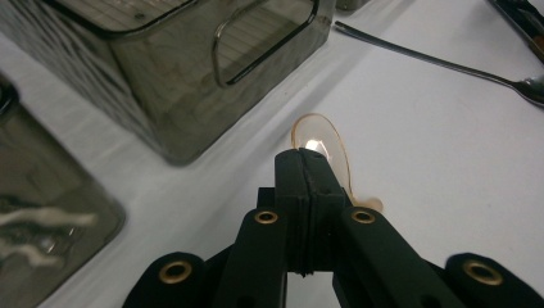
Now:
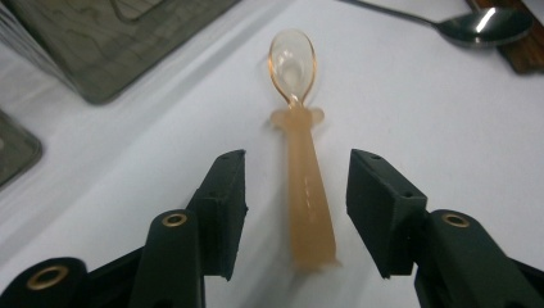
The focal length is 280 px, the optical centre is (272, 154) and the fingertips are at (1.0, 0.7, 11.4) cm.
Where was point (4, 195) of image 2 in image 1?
[88, 269]
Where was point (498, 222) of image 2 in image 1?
out of view
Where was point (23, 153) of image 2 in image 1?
[108, 221]
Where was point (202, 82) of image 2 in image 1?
[283, 143]
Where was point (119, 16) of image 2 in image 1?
[218, 80]
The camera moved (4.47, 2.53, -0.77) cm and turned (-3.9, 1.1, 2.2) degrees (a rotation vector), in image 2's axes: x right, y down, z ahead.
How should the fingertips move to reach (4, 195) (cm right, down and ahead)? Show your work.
Same point in image 1: (88, 269)
Lens distortion: small
Corrected for the turn = (88, 269) rotated by (3.9, -1.1, -2.2) degrees = (89, 255)
Disparity in x = 89 - 4 = 85 px
Pixels from centre = 89 - 272 = -183 px
Depth = (focal length × move right - pixels from centre × move ahead) / disparity = (280 × 4.47 - (-183) × (-0.77)) / 85 = (1251.6 - 140.91) / 85 = 1110.69 / 85 = 13.1 cm
Right of the camera ≈ -12.7 cm
Down from the camera ≈ 2.0 cm
Offset = (right, down, depth) - fingertips = (-12.7, 2.0, 13.1) - (1.0, 0.7, 11.4) = (-13.7, 1.3, 1.7) cm
Between the fingers? no
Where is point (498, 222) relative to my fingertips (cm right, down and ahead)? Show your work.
Same point in image 1: out of view, so can't triangulate
Depth ≈ 13.0 cm
Right of the camera ≈ 10.7 cm
Down from the camera ≈ 3.2 cm
Offset = (right, down, depth) - fingertips = (10.7, 3.2, 13.0) - (1.0, 0.7, 11.4) = (9.7, 2.5, 1.6) cm
Between the fingers? no
